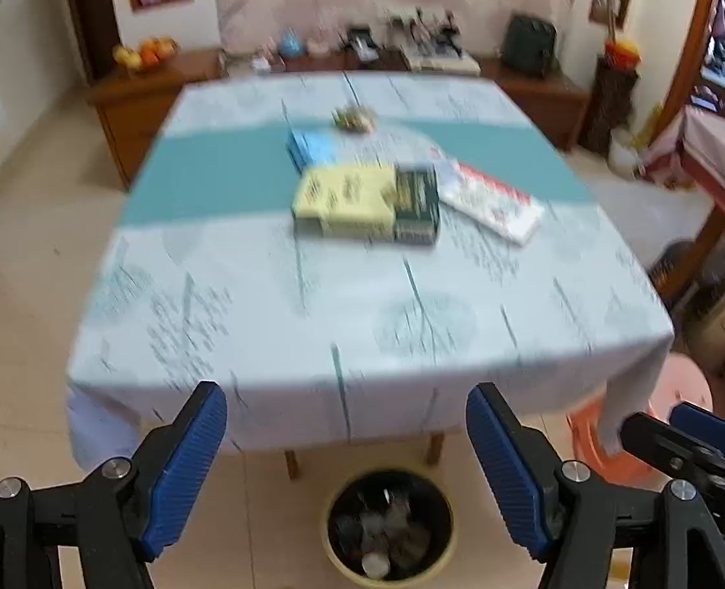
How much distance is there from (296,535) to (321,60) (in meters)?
1.756

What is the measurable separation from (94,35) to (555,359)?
11.457 feet

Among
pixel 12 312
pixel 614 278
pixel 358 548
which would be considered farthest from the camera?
pixel 12 312

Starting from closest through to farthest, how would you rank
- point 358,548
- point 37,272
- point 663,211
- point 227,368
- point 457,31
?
1. point 227,368
2. point 358,548
3. point 37,272
4. point 457,31
5. point 663,211

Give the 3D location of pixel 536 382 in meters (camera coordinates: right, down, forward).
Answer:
(0.181, 0.092, 0.385)

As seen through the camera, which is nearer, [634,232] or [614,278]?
[614,278]

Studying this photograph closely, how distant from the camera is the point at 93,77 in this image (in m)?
2.350

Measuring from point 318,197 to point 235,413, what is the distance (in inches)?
9.44

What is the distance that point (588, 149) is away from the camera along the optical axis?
187.1 centimetres

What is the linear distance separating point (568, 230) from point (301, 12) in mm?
1648

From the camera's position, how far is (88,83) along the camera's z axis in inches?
92.92

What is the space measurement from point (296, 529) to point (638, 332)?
0.782 m

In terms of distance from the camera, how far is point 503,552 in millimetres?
763

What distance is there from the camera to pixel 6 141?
1568 millimetres

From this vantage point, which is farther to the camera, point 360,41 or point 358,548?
point 360,41

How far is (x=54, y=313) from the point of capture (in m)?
1.083

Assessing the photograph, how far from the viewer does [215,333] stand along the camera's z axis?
1.149 feet

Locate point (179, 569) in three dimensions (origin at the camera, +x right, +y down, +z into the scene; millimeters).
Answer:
(-404, 629, 691)

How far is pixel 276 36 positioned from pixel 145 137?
2.522 ft

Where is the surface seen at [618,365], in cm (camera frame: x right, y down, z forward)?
(29.9, 8.4, 39.9)

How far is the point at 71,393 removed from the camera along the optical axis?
315mm

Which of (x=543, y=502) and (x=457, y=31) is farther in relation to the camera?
(x=457, y=31)

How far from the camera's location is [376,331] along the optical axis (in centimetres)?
36.3
